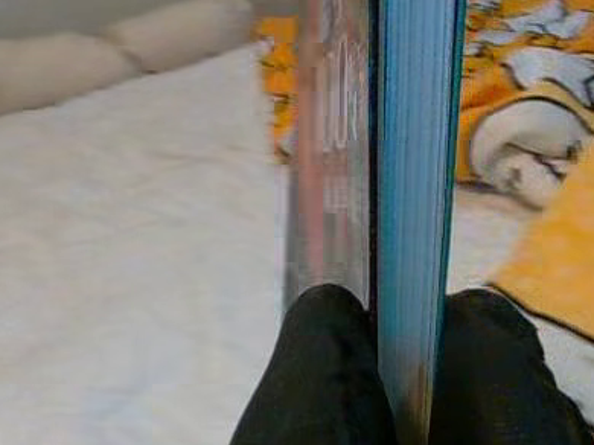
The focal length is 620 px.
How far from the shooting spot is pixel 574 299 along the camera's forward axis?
360 millimetres

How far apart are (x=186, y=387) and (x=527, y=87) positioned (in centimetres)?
36.4

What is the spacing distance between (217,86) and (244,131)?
241 mm

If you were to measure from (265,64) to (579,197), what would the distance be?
2.293 ft

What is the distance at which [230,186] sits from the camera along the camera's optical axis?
69.0 centimetres

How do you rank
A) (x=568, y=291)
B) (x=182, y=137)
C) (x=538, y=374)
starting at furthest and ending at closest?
1. (x=182, y=137)
2. (x=568, y=291)
3. (x=538, y=374)

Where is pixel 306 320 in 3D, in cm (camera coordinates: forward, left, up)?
(7.9, -0.1, -1.3)

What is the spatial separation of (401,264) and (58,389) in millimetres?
445

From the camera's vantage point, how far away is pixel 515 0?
1006mm

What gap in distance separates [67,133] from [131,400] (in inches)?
27.54

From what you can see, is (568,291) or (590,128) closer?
(568,291)

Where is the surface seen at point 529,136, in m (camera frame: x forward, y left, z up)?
(0.484, -0.185, 0.068)

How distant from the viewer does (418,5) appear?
0.222 ft

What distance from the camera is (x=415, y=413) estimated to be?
0.076 m

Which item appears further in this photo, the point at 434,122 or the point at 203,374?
the point at 203,374

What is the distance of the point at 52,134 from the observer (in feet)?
3.408

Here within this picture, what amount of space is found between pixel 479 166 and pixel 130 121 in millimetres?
643

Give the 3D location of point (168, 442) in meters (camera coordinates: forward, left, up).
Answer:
(0.384, 0.080, -0.137)

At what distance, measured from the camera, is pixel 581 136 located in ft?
1.570

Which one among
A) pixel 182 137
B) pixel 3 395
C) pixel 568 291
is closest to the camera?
pixel 568 291

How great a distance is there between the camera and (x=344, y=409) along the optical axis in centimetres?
6.2

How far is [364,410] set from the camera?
0.064 m

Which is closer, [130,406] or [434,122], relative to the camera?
[434,122]
